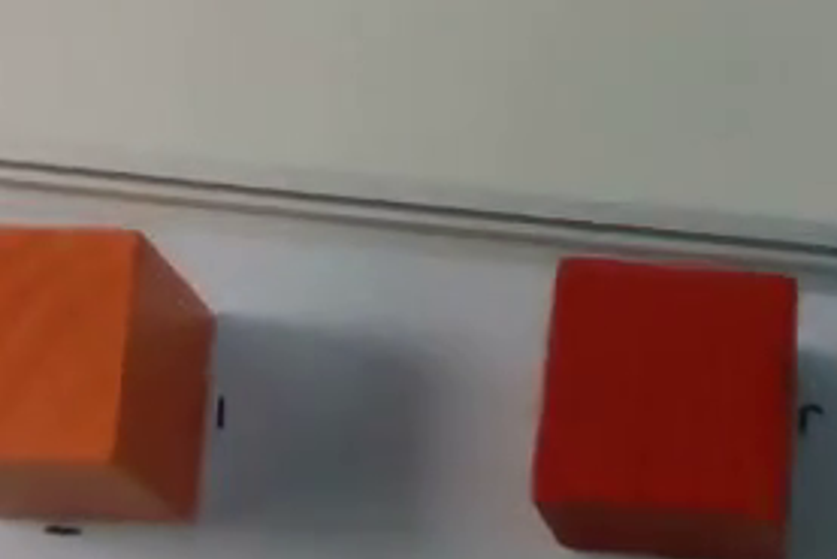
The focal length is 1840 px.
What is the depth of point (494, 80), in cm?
43.6
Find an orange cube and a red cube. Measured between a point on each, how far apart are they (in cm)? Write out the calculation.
Orange cube: pixel (34, 379), depth ≈ 36.4 cm
Red cube: pixel (669, 409), depth ≈ 34.8 cm
Offset across the image ≈ 12.5 cm
Depth offset = 36.4 - 34.8 = 1.6 cm
Straight-line distance = √(offset across the image² + depth offset²) = √(12.5² + 1.6²) = 12.6 cm
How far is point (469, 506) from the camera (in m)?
0.404
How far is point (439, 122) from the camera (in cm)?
43.4
